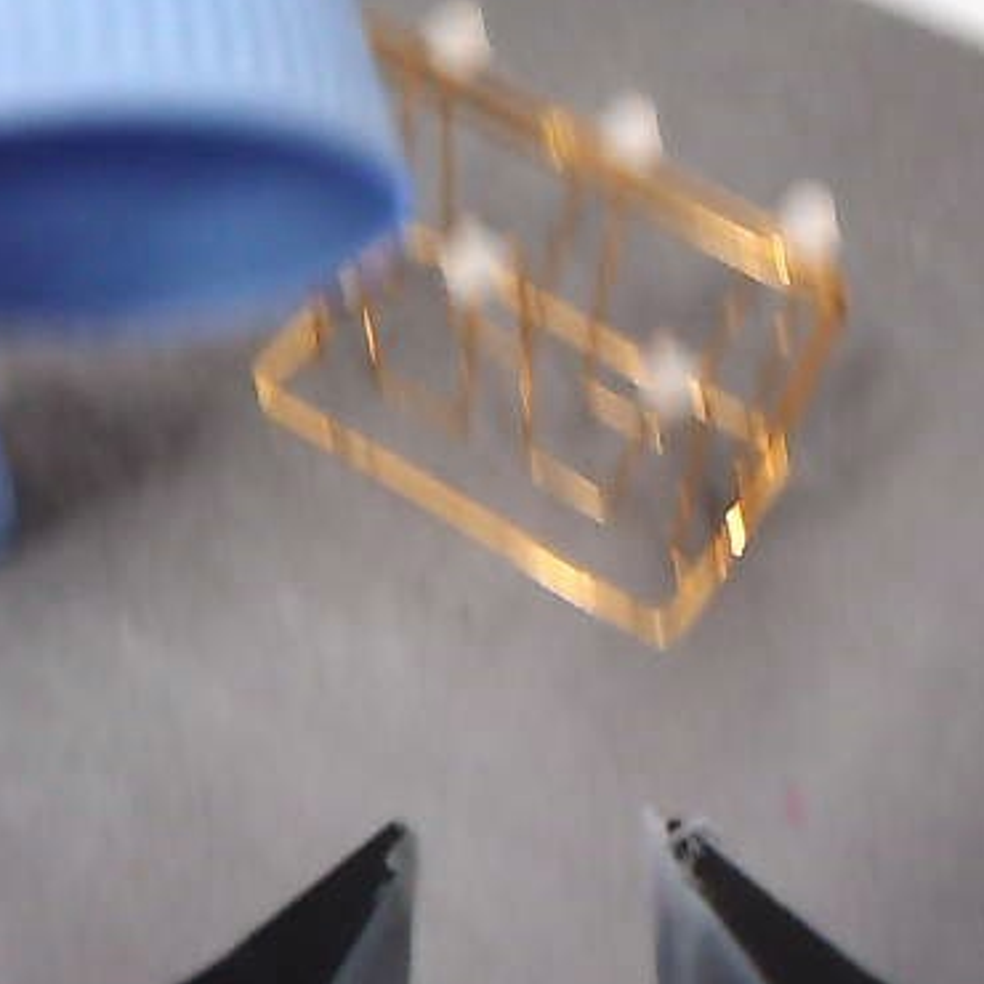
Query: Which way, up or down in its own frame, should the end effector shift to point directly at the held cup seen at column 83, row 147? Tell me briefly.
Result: Go up.
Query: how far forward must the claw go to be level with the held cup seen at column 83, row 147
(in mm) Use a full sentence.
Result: For the fingertips to be even with the held cup seen at column 83, row 147, the arm must advance 159 mm.
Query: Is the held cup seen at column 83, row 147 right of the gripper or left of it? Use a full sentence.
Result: With respect to the fingers, the held cup seen at column 83, row 147 is located on the left.
